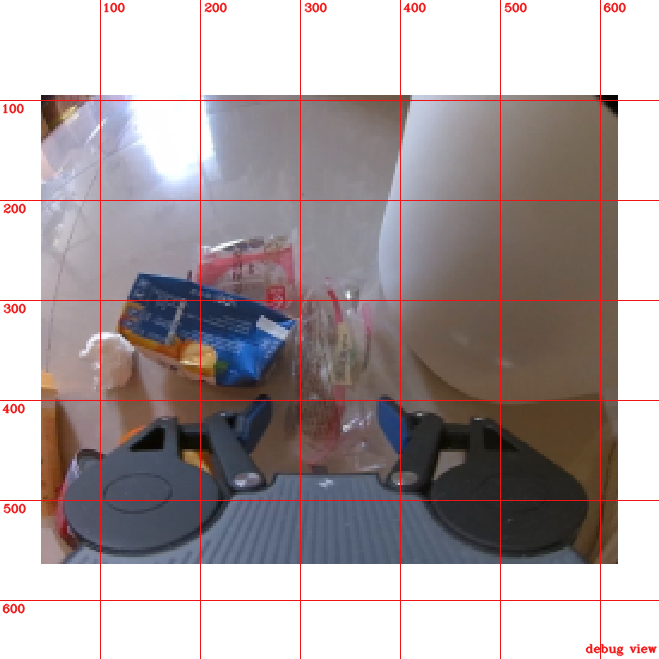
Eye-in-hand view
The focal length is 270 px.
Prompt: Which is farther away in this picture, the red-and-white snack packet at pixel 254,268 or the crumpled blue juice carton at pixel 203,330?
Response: red-and-white snack packet

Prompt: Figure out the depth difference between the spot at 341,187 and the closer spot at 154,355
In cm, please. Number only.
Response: 10.4

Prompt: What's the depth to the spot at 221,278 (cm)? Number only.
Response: 18.5

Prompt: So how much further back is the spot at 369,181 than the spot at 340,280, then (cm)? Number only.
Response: 4.8

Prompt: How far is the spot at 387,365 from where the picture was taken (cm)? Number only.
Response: 18.4

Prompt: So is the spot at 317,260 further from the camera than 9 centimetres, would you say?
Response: Yes.

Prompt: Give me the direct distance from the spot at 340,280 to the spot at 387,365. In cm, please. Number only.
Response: 7.4

